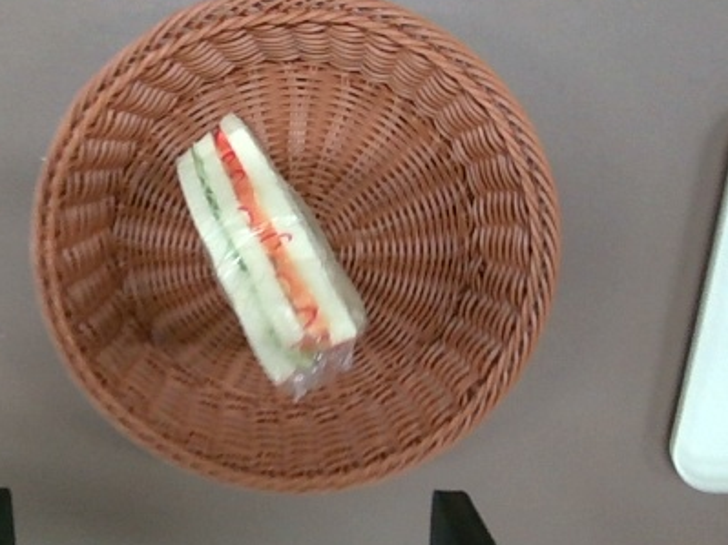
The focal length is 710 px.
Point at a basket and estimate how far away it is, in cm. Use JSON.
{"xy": [458, 137], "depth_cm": 40.3}
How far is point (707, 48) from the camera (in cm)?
40.8
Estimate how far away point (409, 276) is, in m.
0.44
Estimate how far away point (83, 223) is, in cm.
40.9
